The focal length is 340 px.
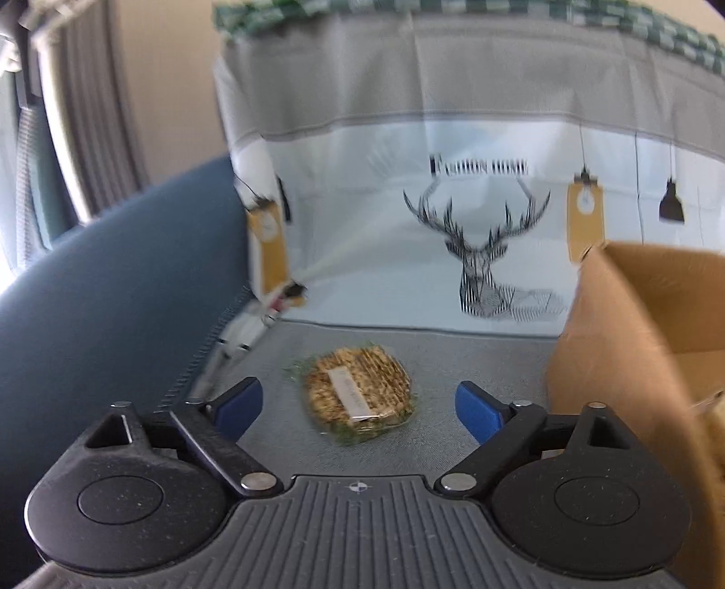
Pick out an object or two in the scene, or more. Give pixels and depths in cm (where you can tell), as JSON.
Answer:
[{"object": "open cardboard box", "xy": [612, 326], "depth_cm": 15.7}, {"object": "green checked cloth", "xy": [453, 9]}]

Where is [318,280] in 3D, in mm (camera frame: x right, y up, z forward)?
(-51, 31, 429)

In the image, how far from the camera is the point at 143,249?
0.233m

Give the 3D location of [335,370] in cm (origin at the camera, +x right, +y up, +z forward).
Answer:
(-1.8, -5.1, 25.7)

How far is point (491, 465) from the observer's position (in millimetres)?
62

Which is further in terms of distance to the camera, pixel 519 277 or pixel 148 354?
pixel 519 277

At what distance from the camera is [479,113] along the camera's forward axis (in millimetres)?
364

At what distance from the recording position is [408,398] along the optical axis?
23.7 centimetres

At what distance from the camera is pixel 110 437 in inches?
2.66

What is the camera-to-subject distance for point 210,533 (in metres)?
0.041

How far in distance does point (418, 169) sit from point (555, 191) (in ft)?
0.593

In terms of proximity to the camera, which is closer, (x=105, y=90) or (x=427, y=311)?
(x=427, y=311)

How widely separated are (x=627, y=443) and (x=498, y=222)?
363 millimetres

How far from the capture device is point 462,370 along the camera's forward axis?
279mm

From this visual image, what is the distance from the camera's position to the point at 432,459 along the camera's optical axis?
0.706 ft

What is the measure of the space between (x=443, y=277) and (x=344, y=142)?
212 millimetres

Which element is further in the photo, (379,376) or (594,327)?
(379,376)

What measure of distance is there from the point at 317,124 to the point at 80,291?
0.347 metres
